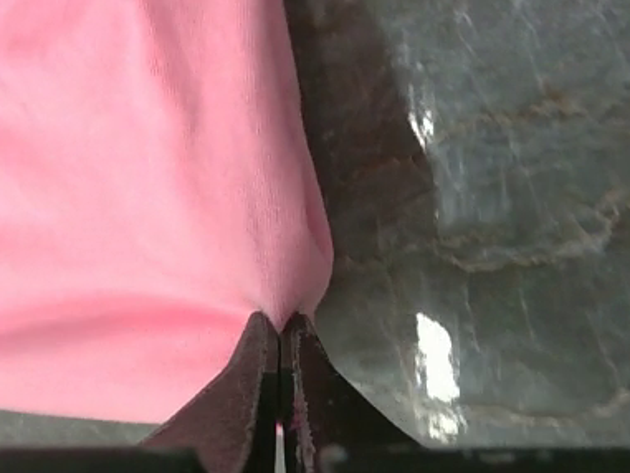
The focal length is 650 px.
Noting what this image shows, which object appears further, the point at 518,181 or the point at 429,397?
the point at 429,397

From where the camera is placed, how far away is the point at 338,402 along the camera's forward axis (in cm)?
9.2

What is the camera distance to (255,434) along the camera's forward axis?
81 mm

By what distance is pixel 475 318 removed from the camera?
0.159 m

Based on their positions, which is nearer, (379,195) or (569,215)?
(569,215)

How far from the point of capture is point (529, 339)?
15.4cm

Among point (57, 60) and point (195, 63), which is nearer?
point (195, 63)

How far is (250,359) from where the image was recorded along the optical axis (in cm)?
11.0

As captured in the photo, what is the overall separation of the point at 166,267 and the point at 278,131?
0.165ft

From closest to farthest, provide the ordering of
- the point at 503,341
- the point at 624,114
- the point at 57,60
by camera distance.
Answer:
1. the point at 624,114
2. the point at 503,341
3. the point at 57,60

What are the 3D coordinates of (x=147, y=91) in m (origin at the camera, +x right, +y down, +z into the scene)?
(-0.043, -0.038, 0.166)

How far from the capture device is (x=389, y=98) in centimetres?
15.7

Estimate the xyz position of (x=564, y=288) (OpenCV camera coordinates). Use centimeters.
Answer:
(5.6, 1.2, 14.8)

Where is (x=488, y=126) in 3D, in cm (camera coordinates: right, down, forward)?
(3.9, -2.5, 14.8)

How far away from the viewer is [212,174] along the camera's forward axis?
16.1cm

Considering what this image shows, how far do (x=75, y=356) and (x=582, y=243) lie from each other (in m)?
0.147

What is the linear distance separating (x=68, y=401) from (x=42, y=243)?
5.0cm

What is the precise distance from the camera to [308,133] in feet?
0.558

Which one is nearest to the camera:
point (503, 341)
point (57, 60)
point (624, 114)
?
point (624, 114)

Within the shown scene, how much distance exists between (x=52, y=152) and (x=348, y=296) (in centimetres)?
9.8

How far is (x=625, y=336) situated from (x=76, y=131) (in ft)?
0.498

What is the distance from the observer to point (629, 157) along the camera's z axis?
0.445 feet
